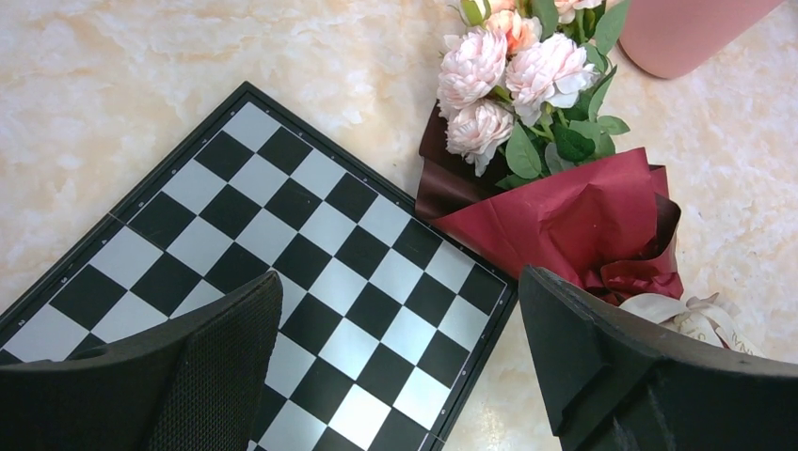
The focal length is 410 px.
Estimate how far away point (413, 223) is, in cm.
36.6
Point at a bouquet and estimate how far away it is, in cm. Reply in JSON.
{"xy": [558, 206], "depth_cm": 30.9}
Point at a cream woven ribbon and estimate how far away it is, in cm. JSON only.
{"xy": [699, 318], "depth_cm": 32.7}
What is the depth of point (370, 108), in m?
0.413
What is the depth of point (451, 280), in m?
0.360
